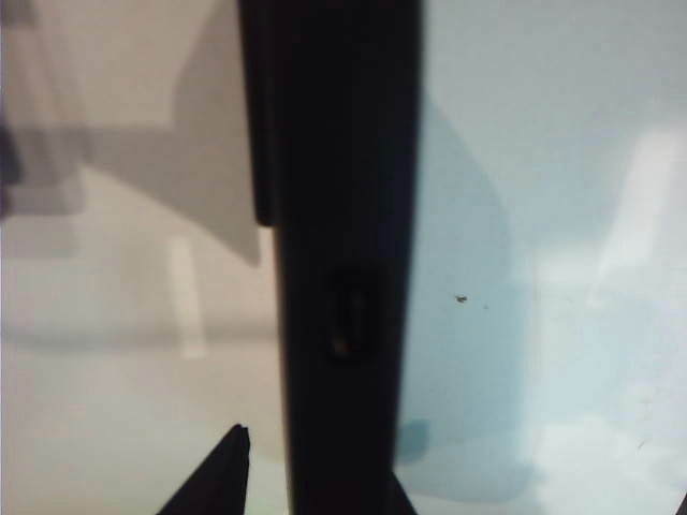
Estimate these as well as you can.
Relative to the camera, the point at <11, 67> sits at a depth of one hundred seven millimetres.
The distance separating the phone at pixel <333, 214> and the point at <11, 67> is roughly seventy-eight millimetres.
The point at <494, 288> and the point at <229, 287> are seventy-two millimetres apart.
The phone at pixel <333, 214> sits one hundred twenty-two millimetres from the camera.
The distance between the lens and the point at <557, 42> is one hundred two millimetres.
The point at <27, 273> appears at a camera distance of one hundred thirty-four millimetres.
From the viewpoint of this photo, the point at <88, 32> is one hundred four millimetres away.
